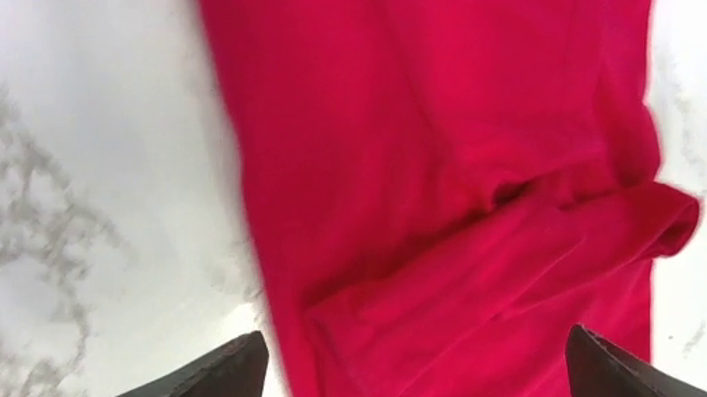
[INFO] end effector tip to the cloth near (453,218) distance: 7.9 centimetres.
